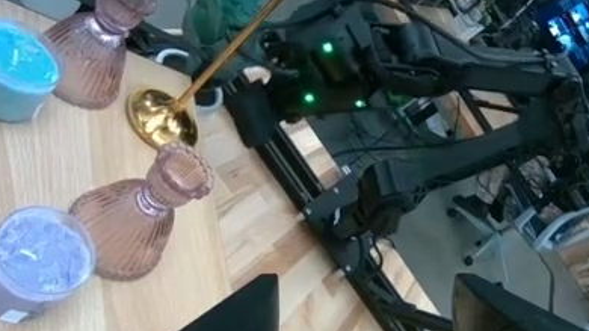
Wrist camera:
If the shiny gold stemmed holder seen at 159,118 were knocked straight sideways toward the farther of the photo's left and right edges, which edge would it head for, right or left?
right
To push the cup seen at 35,263 off the nearer of the photo's left and right edges, which side of it do I poke, left or right?
right
